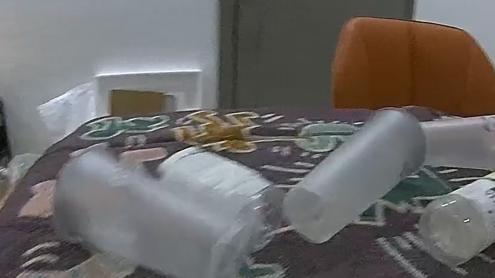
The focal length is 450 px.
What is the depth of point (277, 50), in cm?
181.2
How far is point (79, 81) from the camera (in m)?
1.724
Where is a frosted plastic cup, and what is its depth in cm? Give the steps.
Position in the image: (386, 149)
Edge pixels: (334, 150), (378, 199)
Apparent span = sqrt((378 - 334)^2 + (199 - 150)^2) = 66 px
Actual span: about 6.5 cm
Depth = focal length * actual span / apparent span = 450 * 6.5 / 66 = 44.3 cm
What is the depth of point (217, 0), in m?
1.675
